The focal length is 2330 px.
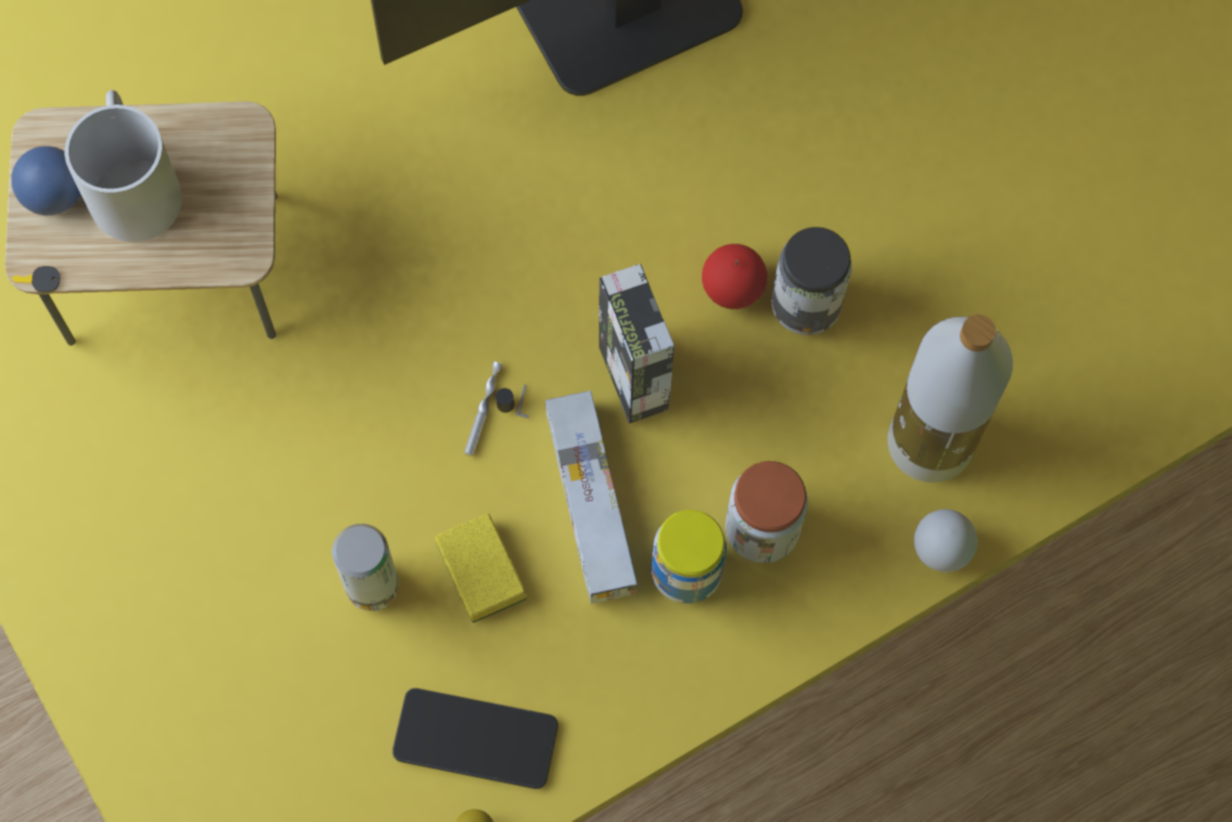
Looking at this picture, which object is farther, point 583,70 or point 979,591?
point 979,591

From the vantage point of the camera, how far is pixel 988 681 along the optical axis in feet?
10.337

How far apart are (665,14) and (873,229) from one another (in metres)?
0.329

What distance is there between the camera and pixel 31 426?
236.4 cm

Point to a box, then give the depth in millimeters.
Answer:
[591, 497], 2305 millimeters

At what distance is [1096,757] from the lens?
3118mm

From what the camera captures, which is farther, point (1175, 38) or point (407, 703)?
point (1175, 38)

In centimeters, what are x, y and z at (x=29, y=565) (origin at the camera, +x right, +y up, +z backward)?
(-58.4, -15.4, -231.6)

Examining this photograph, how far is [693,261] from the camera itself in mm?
2432

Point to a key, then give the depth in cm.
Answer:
(41, 279), 221.8 cm

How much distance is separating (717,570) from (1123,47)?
76.6cm

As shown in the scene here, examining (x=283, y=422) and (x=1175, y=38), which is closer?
(x=283, y=422)

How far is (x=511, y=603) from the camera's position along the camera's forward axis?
90.47 inches

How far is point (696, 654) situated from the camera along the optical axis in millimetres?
2293

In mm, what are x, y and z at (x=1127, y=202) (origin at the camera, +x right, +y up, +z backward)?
(541, 220, -2460)

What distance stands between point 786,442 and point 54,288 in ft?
2.426

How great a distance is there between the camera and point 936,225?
244.9cm

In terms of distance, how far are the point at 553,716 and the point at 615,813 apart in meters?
0.859

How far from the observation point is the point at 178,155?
2266 mm
